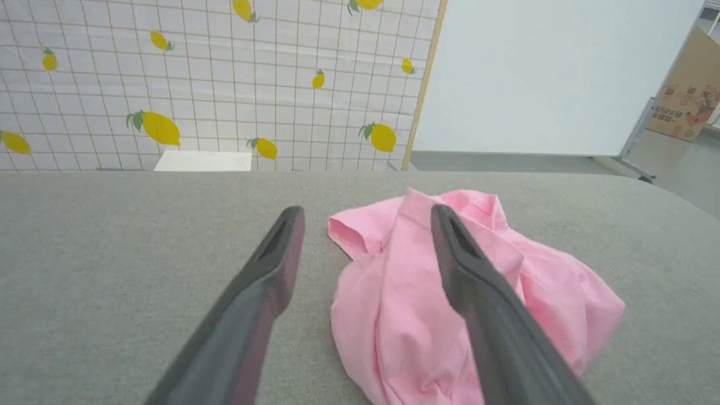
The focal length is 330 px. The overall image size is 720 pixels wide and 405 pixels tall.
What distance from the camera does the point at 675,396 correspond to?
0.224m

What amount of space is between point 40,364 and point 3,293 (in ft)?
0.246

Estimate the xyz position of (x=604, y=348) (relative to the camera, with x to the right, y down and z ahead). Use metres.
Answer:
(0.181, 0.109, 0.244)

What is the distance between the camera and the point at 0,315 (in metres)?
0.196

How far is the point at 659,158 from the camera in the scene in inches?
63.85

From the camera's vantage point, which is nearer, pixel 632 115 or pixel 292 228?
pixel 292 228

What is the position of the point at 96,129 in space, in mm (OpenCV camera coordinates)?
(-609, -168, 724)

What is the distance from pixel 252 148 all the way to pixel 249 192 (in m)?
0.537

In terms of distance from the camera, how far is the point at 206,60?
0.697 metres

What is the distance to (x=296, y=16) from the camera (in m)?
0.690

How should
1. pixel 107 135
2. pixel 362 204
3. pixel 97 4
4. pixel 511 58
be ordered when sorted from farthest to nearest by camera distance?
pixel 511 58
pixel 107 135
pixel 97 4
pixel 362 204

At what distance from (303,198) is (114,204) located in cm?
17.8

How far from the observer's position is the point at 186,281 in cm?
23.8

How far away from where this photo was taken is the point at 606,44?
107.9 cm

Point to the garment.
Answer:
(396, 324)

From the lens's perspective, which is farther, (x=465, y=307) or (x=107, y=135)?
(x=107, y=135)

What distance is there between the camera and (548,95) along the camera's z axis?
1.141 meters

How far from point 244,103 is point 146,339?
2.201ft
